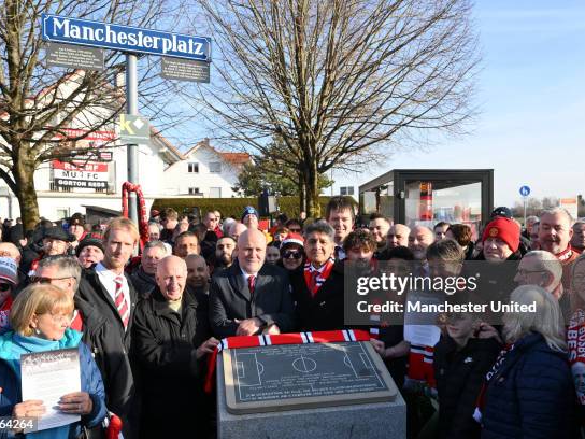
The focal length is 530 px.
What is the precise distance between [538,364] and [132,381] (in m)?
2.56

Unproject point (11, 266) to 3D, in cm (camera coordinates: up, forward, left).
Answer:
(-34, 384, 206)

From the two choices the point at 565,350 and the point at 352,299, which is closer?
the point at 565,350

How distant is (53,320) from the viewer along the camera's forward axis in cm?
285

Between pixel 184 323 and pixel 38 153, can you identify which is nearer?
pixel 184 323

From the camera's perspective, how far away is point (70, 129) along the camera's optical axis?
40.5 feet

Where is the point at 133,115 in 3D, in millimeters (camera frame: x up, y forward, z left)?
(1184, 6010, 1811)

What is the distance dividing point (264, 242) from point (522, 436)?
2.26 m

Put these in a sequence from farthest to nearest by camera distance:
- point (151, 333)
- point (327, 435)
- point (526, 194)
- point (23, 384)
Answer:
point (526, 194), point (151, 333), point (327, 435), point (23, 384)

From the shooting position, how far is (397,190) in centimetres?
1054

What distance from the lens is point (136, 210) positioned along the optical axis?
6154 mm

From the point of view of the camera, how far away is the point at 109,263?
164 inches

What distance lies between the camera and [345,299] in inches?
167

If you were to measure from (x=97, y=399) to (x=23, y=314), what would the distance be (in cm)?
64

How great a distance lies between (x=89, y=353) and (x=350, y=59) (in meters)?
12.3

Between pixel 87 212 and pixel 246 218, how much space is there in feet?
42.3

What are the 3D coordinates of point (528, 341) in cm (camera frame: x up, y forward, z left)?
(-65, 283, -126)

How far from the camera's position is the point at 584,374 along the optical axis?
271 cm

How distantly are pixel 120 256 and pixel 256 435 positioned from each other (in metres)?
1.86

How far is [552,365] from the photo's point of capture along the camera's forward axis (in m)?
2.74

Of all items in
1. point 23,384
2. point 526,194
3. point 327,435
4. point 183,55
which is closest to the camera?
point 23,384

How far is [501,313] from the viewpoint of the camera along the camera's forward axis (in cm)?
355

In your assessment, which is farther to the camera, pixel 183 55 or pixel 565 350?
pixel 183 55
